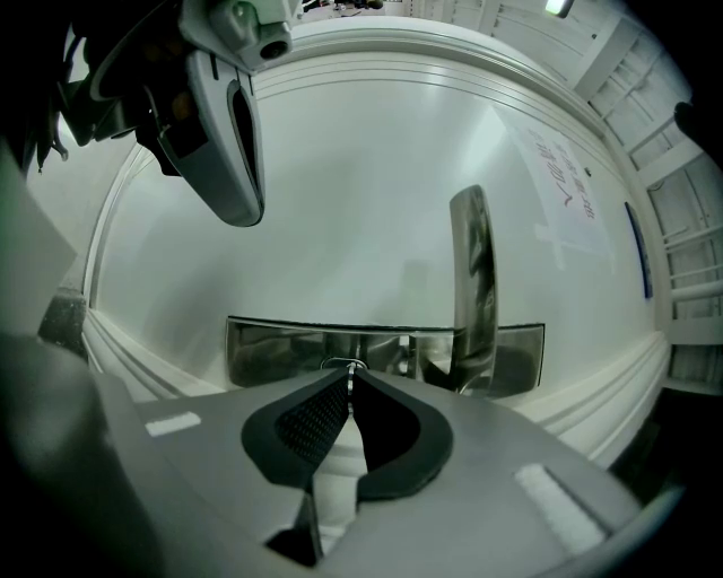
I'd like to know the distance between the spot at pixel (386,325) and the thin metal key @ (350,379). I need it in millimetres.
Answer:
57 millimetres
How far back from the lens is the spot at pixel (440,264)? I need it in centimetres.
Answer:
14.7 centimetres
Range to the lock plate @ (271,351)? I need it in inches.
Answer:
5.5 inches
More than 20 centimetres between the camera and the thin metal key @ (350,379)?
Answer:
nope
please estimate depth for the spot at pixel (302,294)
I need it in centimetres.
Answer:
15.3 centimetres
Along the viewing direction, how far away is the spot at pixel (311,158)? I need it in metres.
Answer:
0.175 metres
